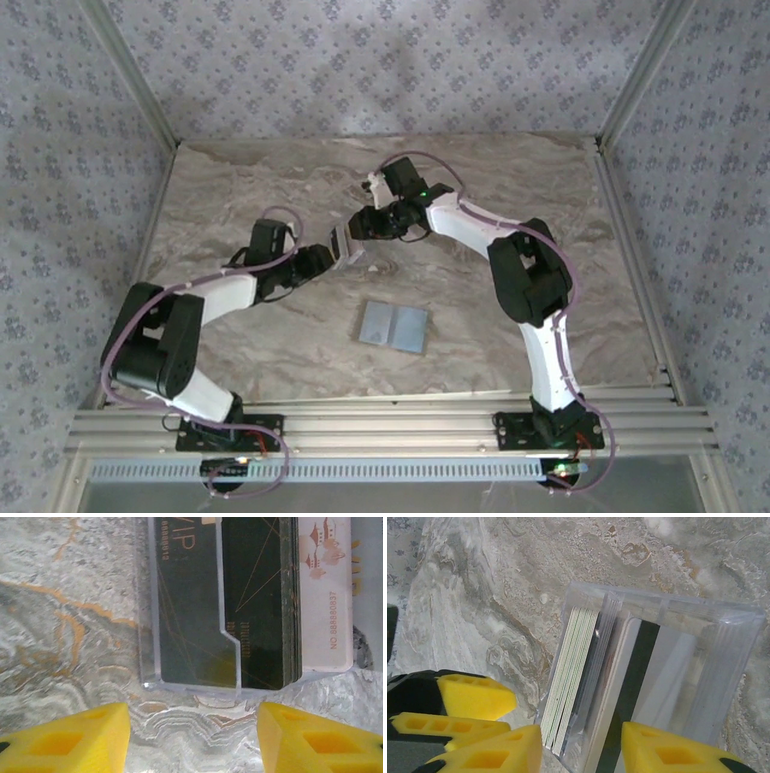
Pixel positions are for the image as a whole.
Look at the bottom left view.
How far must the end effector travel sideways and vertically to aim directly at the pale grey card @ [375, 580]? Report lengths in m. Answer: Right 0.089 m, then up 0.030 m
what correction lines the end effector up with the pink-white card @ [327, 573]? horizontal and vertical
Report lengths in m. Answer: Right 0.065 m, then up 0.034 m
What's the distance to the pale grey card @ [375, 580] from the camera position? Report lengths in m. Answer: 0.131 m
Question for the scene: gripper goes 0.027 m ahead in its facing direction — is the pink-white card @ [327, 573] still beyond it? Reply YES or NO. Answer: YES
